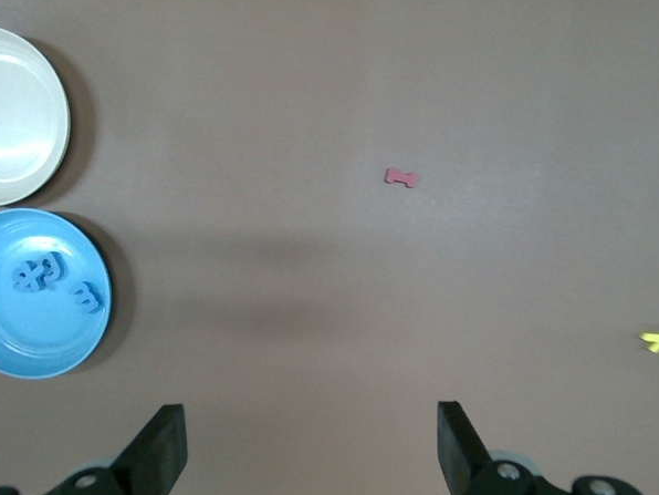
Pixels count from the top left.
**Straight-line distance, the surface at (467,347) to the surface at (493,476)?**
From the surface at (467,347) to the surface at (493,476) it is 0.409m.

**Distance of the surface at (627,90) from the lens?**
The surface at (627,90) appears at a camera distance of 0.451m.

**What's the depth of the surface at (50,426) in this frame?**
Along the camera's viewing axis, the surface at (50,426) is 0.544m out.

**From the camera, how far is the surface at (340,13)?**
The z-distance from the camera to the surface at (340,13) is 0.474m.

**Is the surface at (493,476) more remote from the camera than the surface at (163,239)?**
No

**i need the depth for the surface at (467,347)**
The picture puts the surface at (467,347) at a depth of 0.487m.

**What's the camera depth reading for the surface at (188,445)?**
Seen from the camera, the surface at (188,445) lies at a depth of 0.526m.

